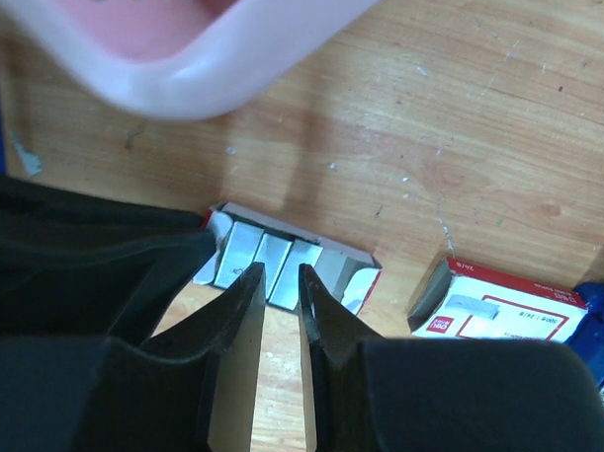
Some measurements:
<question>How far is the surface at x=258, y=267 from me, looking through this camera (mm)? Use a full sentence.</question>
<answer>From the viewpoint of this photo, the surface at x=258, y=267 is 140 millimetres away.</answer>
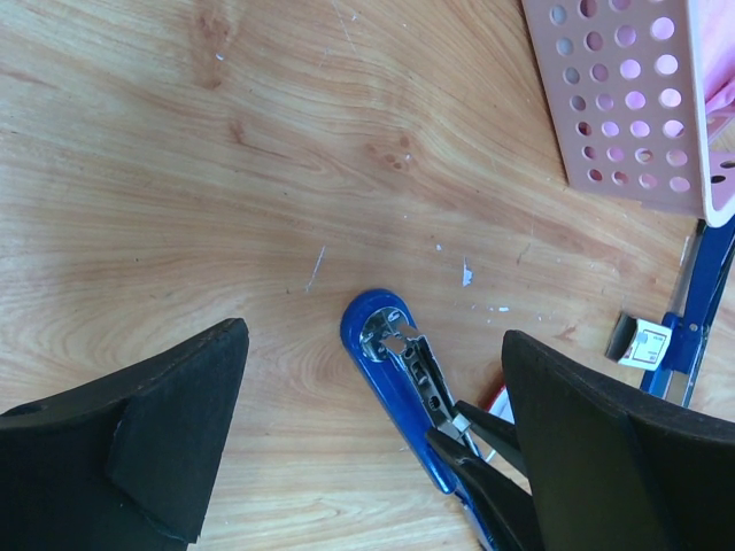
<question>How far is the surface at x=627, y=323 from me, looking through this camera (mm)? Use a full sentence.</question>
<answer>From the viewpoint of this photo, the surface at x=627, y=323 is 352 millimetres away.</answer>
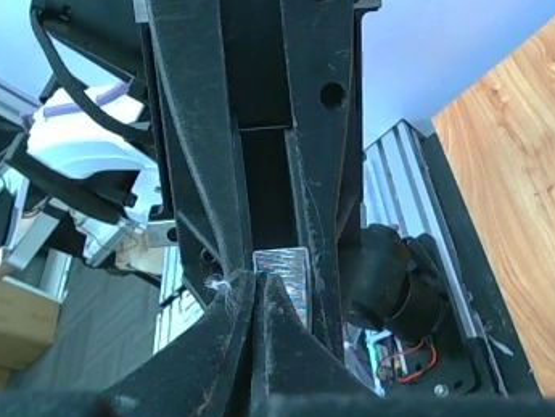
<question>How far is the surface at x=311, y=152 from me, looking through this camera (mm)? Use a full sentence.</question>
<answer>From the viewpoint of this photo, the surface at x=311, y=152 is 175 millimetres away.</answer>
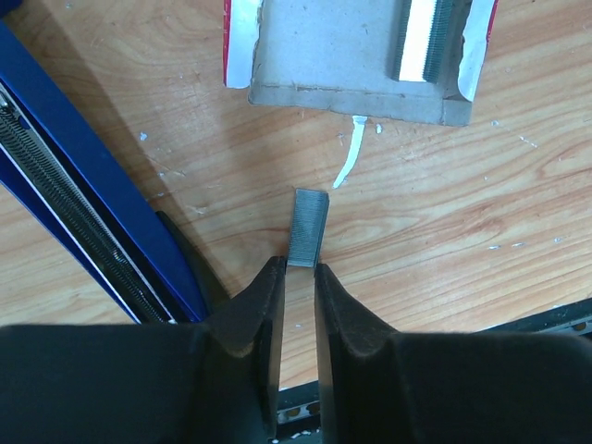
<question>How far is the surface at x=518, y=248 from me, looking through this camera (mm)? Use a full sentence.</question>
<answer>From the viewpoint of this photo, the surface at x=518, y=248 is 154 millimetres away.</answer>
